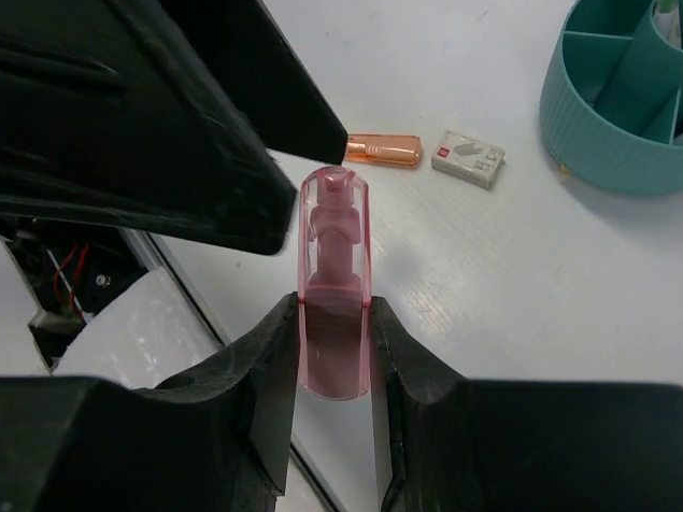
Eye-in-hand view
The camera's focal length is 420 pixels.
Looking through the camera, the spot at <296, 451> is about 33.3 cm away.
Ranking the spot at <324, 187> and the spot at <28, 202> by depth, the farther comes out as the spot at <324, 187>.
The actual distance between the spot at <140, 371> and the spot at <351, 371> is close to 30.0 cm.
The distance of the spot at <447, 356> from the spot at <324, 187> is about 22.8 cm.
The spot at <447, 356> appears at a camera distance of 32.5 cm.
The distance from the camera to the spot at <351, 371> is 14.5 cm.
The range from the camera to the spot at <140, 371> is 37.6 cm.
